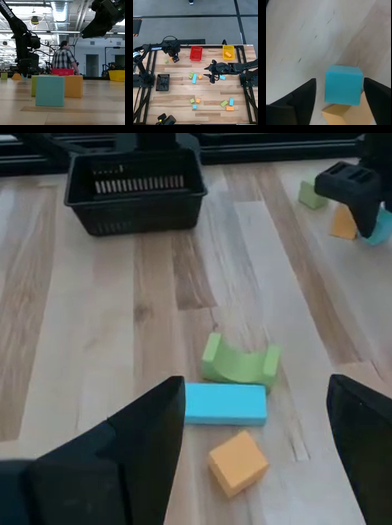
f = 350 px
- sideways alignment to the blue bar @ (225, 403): left by 0.4 inches
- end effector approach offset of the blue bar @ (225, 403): 5.4 inches
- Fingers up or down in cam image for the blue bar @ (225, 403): down
